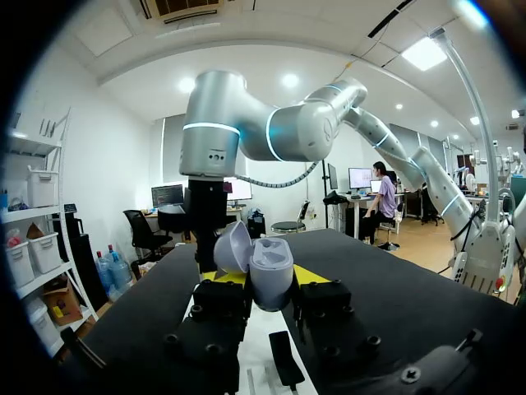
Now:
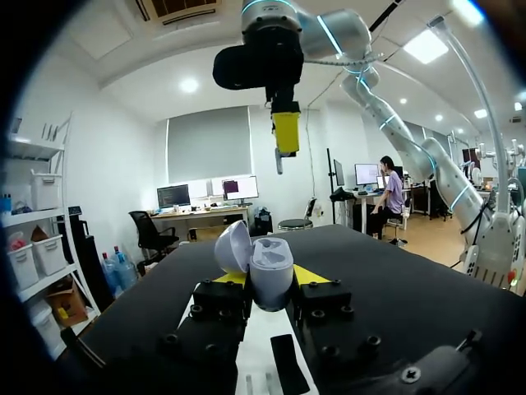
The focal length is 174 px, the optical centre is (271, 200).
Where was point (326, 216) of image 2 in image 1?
[319, 218]
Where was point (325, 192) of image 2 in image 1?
[318, 195]
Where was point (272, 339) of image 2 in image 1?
[270, 335]
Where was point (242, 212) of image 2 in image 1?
[235, 214]
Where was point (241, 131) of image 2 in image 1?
hidden
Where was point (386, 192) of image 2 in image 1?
[379, 197]
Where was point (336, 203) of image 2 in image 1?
[329, 206]
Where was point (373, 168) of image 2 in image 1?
[366, 172]
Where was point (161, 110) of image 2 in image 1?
[158, 109]
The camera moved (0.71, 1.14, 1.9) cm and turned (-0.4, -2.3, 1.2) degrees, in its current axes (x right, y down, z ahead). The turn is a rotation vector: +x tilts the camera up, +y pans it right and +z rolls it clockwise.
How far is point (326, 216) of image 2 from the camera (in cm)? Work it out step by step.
Match in image 1: (319, 218)
Lens distortion: small
Without the rotation = (319, 218) rotated by (0.4, 2.3, -1.2) degrees = (327, 216)
Shift in x = 327 - 326 = 1 px, too small to triangulate
Estimated depth ≈ 304.7 cm
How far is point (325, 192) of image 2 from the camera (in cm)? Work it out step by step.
Match in image 1: (318, 195)
Lens distortion: small
Without the rotation = (318, 195) rotated by (0.4, 2.3, -1.2) degrees = (325, 193)
Shift in y = 193 - 192 = 1 px, too small to triangulate
Estimated depth ≈ 303.2 cm
